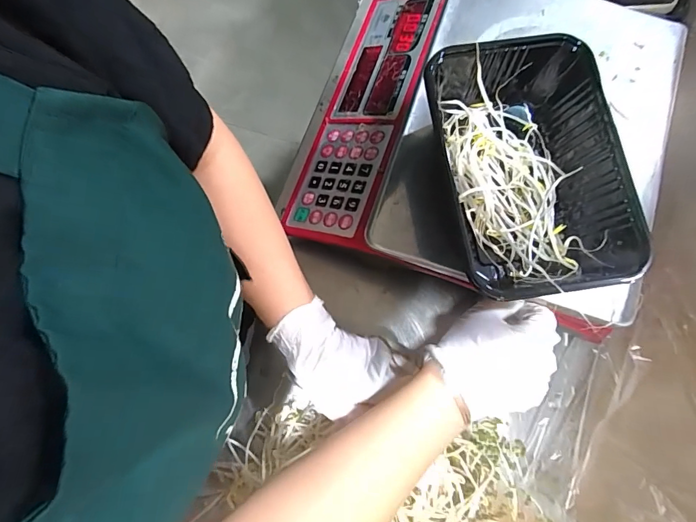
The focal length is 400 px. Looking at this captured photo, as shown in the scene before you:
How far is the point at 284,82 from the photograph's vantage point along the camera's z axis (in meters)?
1.415

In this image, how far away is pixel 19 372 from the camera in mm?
149

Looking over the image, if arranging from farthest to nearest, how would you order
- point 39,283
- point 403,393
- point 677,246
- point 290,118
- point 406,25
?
point 290,118 > point 406,25 > point 677,246 > point 403,393 > point 39,283

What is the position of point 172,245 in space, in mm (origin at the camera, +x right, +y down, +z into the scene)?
(-88, -8, 198)

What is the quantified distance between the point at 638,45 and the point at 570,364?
306 mm

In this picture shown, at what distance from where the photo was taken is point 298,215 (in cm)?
38.7

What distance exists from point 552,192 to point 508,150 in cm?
4.8

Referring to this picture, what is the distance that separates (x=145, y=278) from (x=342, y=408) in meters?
0.199

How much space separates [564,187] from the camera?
1.014 feet

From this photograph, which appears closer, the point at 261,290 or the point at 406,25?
the point at 261,290

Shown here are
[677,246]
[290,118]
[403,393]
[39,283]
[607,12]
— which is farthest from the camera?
[290,118]

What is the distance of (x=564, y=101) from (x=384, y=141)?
0.149 meters

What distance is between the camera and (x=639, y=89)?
353 millimetres

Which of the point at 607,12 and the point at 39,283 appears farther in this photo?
the point at 607,12

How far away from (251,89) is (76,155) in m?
1.473

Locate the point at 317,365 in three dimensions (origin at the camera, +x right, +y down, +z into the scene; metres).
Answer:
(-0.024, 0.085, 0.319)

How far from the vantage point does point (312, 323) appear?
322 millimetres

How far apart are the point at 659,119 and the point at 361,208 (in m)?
0.279

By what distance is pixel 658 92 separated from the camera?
352 mm

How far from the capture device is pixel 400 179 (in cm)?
33.3

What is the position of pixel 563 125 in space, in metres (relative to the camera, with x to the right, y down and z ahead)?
(0.168, -0.105, 0.307)

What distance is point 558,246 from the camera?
1.001ft

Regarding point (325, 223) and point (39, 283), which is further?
point (325, 223)
